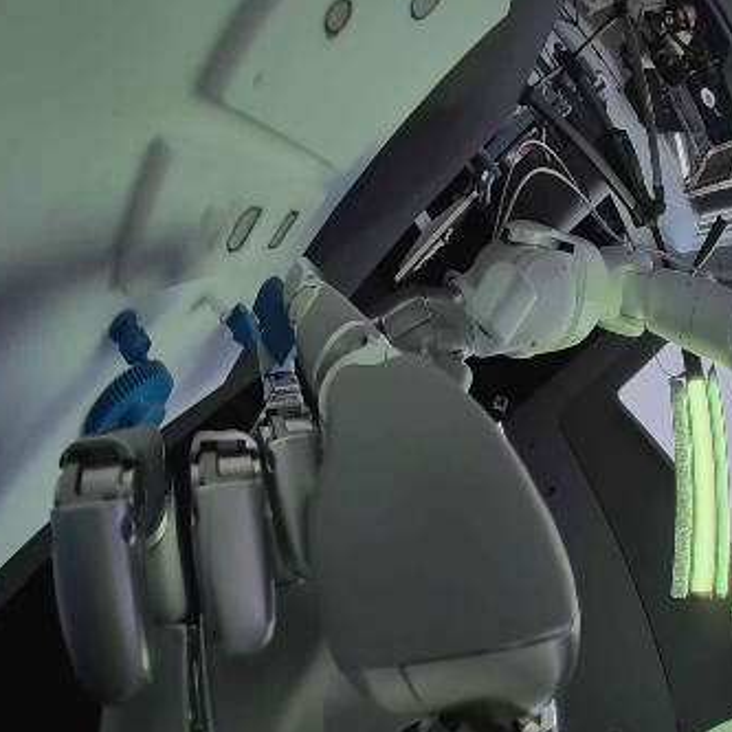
Seen from the camera, the spot at column 179, row 194 lies at a depth of 0.08 metres.
Seen from the camera, the spot at column 546, row 387 lies at a depth of 2.75 metres.
Seen from the camera, the spot at column 544, row 473 lies at a depth of 2.06 metres.
Seen from the camera, the spot at column 291, row 168 lies at a depth of 0.13 metres.
